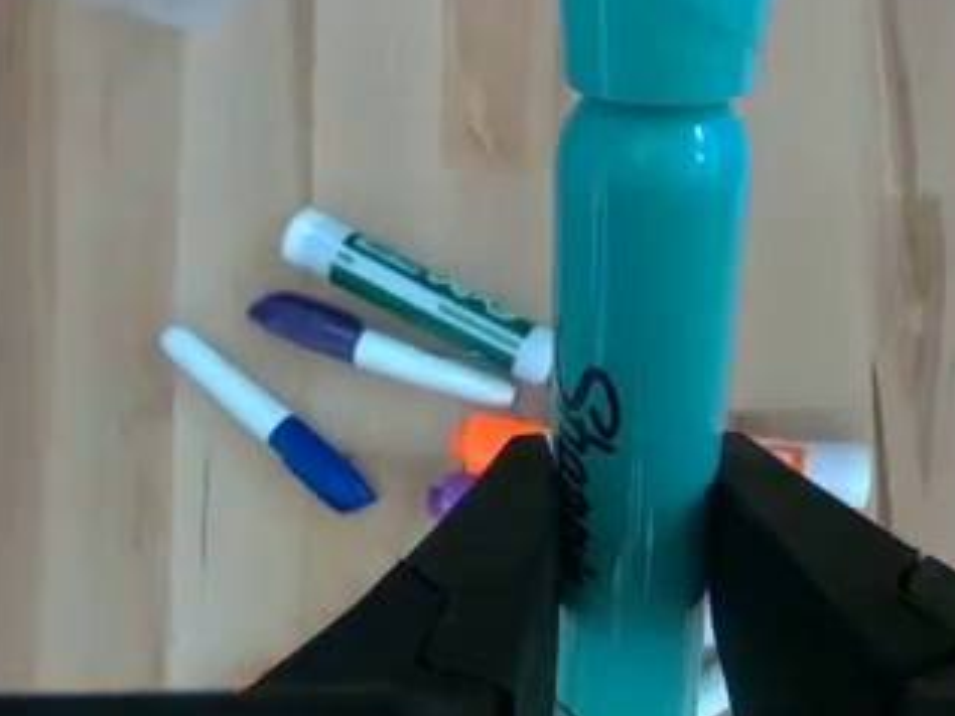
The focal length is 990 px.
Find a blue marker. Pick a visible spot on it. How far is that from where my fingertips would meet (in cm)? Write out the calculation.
Where the fingertips would meet: at (648, 487), depth ≈ 10.9 cm
Blue marker: at (312, 460), depth ≈ 30.2 cm
Ahead = object depth - fingertip depth = 30.2 - 10.9 = 19.3 cm
Right of the fingertips ≈ -8.4 cm
Down from the fingertips ≈ 2.5 cm
Straight-line distance = √(ahead² + right² + down²) = √(19.3² + (-8.4)² + 2.5²) = 21.2 cm
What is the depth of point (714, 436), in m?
0.09
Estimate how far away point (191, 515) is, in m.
0.31
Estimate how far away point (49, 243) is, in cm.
33.0
